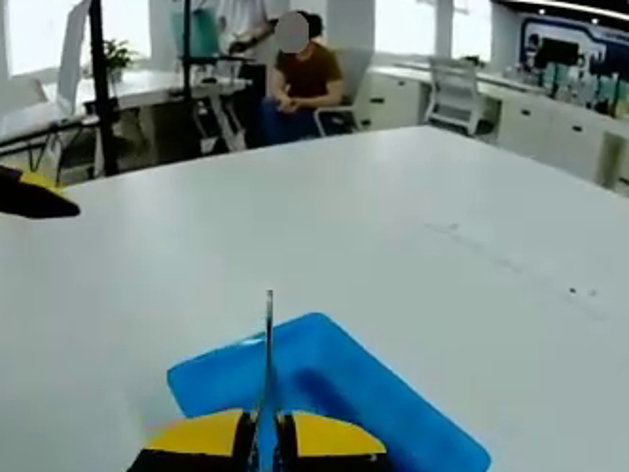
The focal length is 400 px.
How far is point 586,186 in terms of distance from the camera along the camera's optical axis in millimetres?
793

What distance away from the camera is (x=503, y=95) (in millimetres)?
2502

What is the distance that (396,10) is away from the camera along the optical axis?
490.6 cm

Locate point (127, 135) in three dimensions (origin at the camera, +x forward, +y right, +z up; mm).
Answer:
(2691, -1383, 750)

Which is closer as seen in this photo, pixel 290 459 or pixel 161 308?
pixel 290 459

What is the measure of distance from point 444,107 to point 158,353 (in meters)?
2.992

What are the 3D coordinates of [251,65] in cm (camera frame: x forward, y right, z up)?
(230.1, -37.5, 105.8)

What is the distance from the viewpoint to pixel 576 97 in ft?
14.135

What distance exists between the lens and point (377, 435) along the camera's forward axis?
0.248m

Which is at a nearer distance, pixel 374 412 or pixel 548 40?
pixel 374 412

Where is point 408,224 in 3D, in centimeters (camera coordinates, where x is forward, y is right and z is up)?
(55.7, 13.3, 1.5)

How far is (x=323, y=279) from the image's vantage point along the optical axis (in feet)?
1.404

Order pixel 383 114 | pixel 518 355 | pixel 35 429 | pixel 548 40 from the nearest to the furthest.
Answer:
pixel 35 429, pixel 518 355, pixel 383 114, pixel 548 40

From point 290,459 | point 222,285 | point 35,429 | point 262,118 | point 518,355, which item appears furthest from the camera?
point 262,118

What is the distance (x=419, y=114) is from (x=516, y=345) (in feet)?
10.093

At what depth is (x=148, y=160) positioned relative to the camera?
2.755m

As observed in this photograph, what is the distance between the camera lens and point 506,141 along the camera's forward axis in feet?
8.224

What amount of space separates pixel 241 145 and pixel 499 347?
2.309m

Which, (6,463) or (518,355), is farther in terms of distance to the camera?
(518,355)

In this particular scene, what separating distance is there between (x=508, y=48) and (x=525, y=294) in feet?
24.449

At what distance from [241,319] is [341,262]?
0.149 metres

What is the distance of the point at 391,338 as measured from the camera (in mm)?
350

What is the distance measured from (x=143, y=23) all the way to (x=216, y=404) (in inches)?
177.00
